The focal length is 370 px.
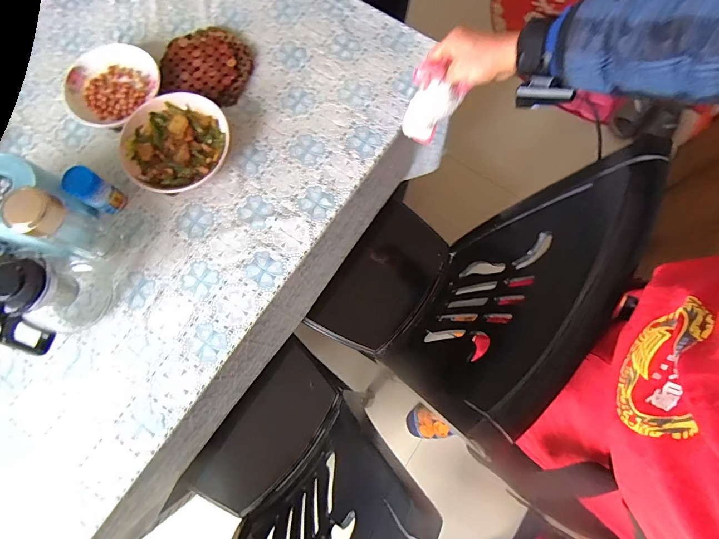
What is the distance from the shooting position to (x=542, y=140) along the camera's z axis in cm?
129.9

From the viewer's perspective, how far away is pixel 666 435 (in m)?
0.243

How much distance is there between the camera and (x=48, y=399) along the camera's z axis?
0.579m

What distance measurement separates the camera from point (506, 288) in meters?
0.605

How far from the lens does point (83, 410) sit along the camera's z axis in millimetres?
575

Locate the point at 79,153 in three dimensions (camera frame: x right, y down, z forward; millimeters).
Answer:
(-517, -214, 677)

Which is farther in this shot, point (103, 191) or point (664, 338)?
point (103, 191)

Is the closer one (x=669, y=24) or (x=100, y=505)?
(x=669, y=24)

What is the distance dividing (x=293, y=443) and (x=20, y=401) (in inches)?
20.69

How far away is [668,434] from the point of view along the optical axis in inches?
9.57

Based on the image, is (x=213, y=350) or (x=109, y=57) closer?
(x=213, y=350)

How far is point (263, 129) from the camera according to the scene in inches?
27.48

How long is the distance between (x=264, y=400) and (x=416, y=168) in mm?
722

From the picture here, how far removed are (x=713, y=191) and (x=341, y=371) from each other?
1.290 metres

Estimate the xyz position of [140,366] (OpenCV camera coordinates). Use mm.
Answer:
(-353, 156, 591)

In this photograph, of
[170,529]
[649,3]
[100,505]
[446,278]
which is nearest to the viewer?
[649,3]

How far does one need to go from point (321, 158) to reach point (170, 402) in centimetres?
48.5

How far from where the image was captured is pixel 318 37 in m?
0.743

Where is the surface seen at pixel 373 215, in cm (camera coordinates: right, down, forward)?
(3.7, -13.7, 92.4)

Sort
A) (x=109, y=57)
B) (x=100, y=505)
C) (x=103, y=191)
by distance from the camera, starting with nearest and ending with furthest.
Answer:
(x=100, y=505) < (x=103, y=191) < (x=109, y=57)

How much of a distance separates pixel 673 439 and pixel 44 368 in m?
0.789

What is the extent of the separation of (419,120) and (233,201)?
0.350 metres

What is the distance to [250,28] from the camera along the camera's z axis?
29.33 inches
